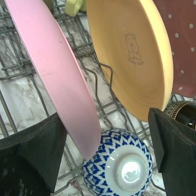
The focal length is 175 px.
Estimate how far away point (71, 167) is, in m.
0.28
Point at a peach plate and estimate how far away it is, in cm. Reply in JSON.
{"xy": [128, 49], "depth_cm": 24.3}
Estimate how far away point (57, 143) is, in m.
0.12
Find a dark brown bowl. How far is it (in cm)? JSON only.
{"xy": [190, 116], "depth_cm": 30.1}
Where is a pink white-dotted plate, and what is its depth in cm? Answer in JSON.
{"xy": [195, 36], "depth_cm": 24.4}
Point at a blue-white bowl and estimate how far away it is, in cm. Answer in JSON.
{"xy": [119, 167], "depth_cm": 23.8}
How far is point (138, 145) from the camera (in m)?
0.27
